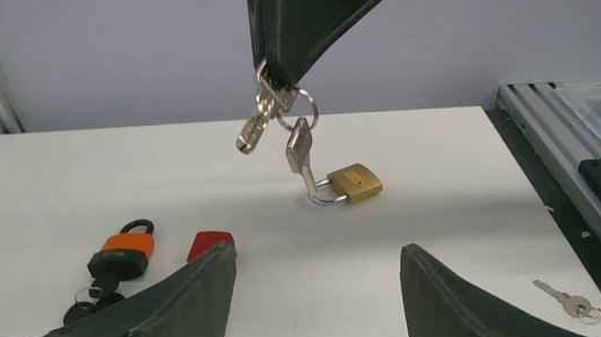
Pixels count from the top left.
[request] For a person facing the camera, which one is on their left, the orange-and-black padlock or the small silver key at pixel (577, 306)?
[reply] the small silver key
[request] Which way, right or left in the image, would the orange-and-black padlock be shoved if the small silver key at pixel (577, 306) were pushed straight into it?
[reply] left
